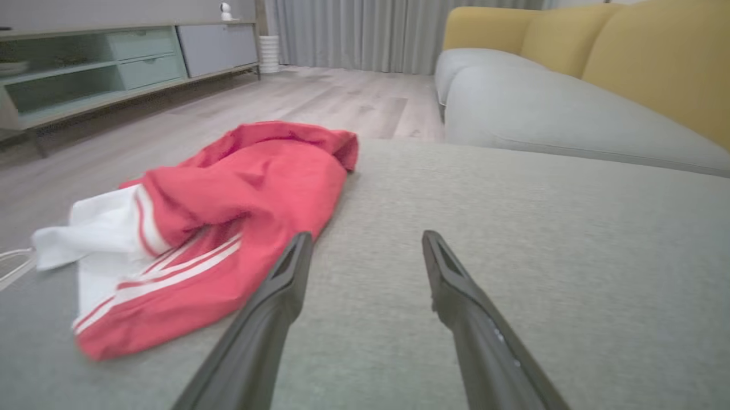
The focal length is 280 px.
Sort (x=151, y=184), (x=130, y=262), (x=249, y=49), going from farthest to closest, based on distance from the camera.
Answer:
(x=249, y=49), (x=151, y=184), (x=130, y=262)

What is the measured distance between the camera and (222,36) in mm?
2107

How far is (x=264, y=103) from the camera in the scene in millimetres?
2009

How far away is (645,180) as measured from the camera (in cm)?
30.6

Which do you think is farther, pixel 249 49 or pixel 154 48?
pixel 249 49

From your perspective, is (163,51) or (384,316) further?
(163,51)

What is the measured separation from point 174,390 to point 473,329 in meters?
0.15

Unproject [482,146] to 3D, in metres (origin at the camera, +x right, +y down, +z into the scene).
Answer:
(0.260, -0.160, 0.617)

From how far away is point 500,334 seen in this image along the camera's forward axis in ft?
0.21

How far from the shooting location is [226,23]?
2.13 m

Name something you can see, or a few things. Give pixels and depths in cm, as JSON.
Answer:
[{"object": "low cabinet", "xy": [113, 62], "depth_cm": 141.6}, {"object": "garment", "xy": [228, 210], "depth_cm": 19.0}]

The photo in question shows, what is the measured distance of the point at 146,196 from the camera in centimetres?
21.3

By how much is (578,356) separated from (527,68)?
54.50 inches

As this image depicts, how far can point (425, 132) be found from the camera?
1.58 meters

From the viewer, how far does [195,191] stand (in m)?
0.20

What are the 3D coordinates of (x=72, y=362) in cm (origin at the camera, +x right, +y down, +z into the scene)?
(-16.3, 8.1, 14.5)

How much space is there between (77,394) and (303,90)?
2599mm

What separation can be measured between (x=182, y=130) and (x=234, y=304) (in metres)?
1.72
